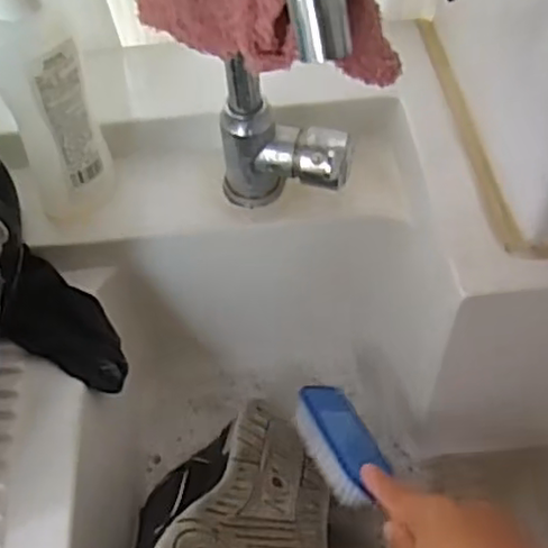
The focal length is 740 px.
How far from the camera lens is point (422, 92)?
601 mm

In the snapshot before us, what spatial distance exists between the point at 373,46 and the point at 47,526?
343 mm

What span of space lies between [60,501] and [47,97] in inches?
10.28

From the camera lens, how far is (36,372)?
529 millimetres

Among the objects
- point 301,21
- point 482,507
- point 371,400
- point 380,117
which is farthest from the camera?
point 371,400

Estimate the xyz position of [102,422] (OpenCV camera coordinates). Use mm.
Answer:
(-126, 109, 553)

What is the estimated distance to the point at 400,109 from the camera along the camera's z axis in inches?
23.63

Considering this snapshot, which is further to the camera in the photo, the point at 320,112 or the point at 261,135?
the point at 320,112

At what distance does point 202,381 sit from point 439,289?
253 mm

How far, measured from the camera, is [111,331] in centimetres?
57.0

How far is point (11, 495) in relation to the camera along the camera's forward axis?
0.474 m

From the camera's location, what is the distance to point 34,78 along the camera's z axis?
470 millimetres

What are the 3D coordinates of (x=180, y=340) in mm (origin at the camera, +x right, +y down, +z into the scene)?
(-85, 60, 674)

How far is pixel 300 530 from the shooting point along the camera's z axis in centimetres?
51.4

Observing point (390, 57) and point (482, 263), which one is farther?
point (482, 263)

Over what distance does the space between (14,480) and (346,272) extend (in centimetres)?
31.3

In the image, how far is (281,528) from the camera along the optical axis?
1.663ft

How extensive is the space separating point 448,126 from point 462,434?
0.988 ft

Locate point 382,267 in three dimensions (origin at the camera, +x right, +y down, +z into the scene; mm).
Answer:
(90, -6, 619)

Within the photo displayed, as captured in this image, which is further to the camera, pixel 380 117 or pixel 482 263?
pixel 380 117

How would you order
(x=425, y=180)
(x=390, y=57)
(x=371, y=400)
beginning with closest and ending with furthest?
(x=390, y=57), (x=425, y=180), (x=371, y=400)

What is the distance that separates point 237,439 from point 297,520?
0.238 ft

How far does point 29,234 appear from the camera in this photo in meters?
0.579
